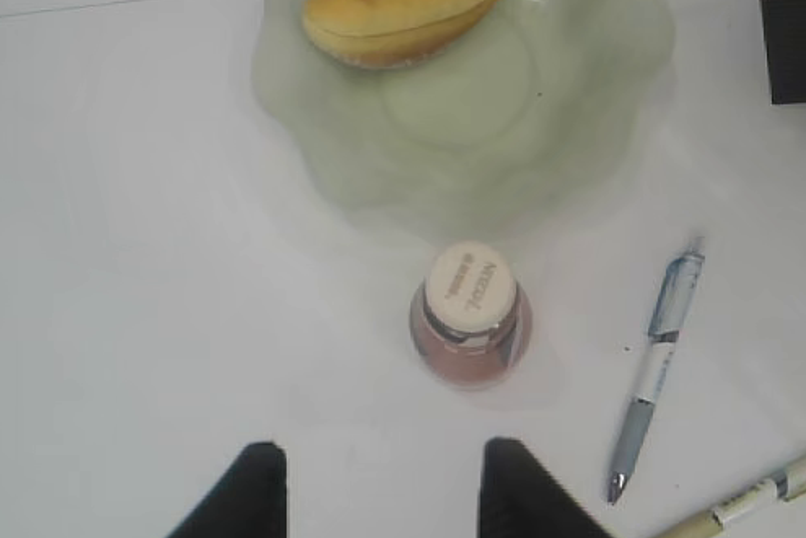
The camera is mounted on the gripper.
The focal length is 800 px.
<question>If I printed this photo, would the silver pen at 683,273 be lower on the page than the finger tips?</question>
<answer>no</answer>
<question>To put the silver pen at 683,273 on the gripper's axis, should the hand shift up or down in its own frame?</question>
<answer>down</answer>
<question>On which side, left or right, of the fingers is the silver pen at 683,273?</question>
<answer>right</answer>
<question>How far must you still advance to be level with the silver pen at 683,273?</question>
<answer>299 millimeters</answer>
